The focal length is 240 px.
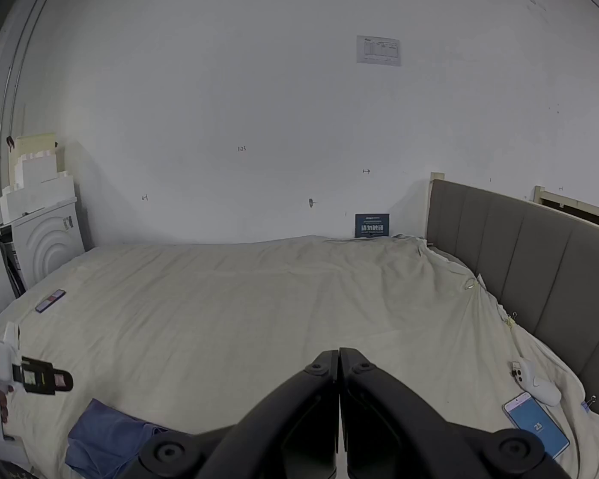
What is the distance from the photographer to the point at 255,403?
366mm

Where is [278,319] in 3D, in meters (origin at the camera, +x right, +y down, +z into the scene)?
(-0.056, 0.198, 0.591)

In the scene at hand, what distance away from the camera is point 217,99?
3.518 ft

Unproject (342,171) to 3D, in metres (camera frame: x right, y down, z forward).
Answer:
(0.201, -0.332, 1.140)

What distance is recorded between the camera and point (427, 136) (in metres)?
1.037

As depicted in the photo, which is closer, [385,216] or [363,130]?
[363,130]

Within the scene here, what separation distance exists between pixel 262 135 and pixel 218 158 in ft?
0.830

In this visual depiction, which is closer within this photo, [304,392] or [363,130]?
[304,392]

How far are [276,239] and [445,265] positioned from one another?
82.8 cm

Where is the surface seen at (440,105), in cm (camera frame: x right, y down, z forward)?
(68.9, -70.4, 97.4)

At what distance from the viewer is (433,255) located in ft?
2.692

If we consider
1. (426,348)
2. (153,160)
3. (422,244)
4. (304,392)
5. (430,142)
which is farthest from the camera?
(153,160)

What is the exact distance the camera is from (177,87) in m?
1.058

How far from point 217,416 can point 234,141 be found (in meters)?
1.131

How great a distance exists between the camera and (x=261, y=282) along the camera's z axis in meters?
0.775

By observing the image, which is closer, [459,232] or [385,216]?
[459,232]

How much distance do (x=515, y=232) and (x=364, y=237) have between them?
80.7 cm

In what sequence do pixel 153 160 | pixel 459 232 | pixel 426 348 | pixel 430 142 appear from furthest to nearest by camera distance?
pixel 153 160, pixel 430 142, pixel 459 232, pixel 426 348

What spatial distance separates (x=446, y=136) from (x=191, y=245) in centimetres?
144.4

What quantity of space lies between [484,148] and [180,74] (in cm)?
170.2

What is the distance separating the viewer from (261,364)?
452mm

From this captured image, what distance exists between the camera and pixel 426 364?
0.391m

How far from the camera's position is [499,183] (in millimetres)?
1051
